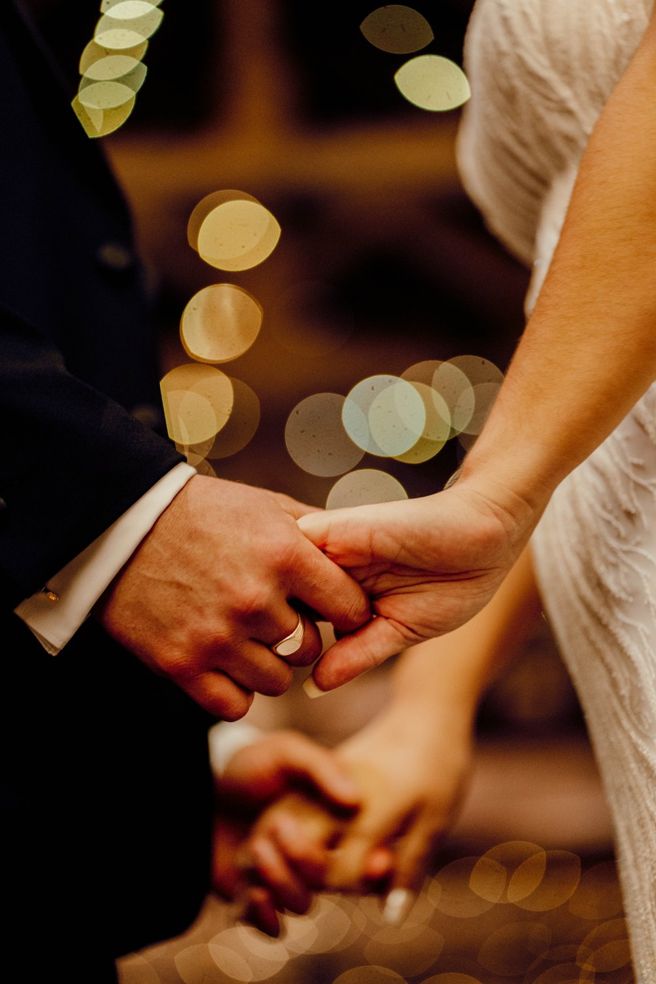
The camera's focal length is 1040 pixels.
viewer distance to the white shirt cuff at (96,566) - 0.41 m
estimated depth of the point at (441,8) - 0.55 m
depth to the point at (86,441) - 0.40 m
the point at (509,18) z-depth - 0.46 m
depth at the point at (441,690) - 0.60 m
